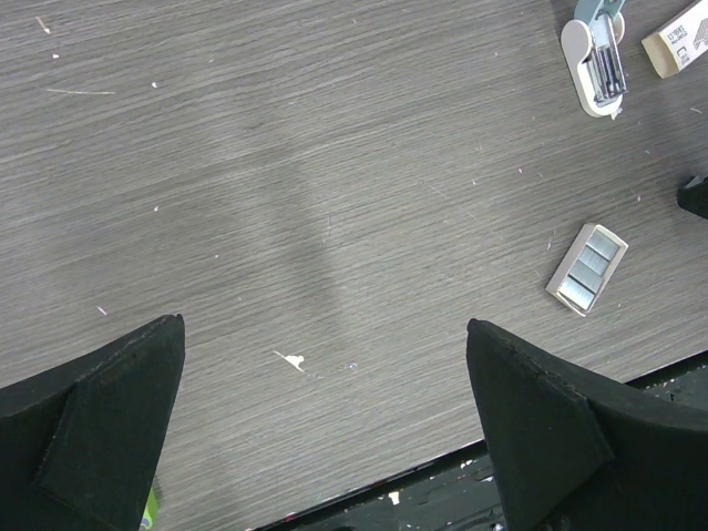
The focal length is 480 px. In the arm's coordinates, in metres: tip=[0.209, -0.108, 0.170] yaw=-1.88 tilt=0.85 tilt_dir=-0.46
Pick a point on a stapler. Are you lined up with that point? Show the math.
Stapler: at (592, 34)
Going straight down, the gripper lands at: (286, 287)
Offset right in the picture ≈ 0.192 m
Offset up in the picture ≈ 0.160 m
Picture right, in the arm's axes = (cos(yaw), sin(yaw)) = (cos(-1.88), sin(-1.88)) = (-0.304, -0.953)
Picture up, in the arm's axes = (-sin(yaw), cos(yaw)) = (0.953, -0.304)
Move = offset right × picture right + offset up × picture up = 0.192 × (-0.304, -0.953) + 0.160 × (0.953, -0.304) = (0.094, -0.232) m
Goal = tip + move = (0.209, -0.108) + (0.094, -0.232) = (0.303, -0.340) m
Distance to move = √(0.094² + (-0.232)²) = 0.250 m
Lined up (within 0.02 m)? 0.250 ≥ 0.02, so no
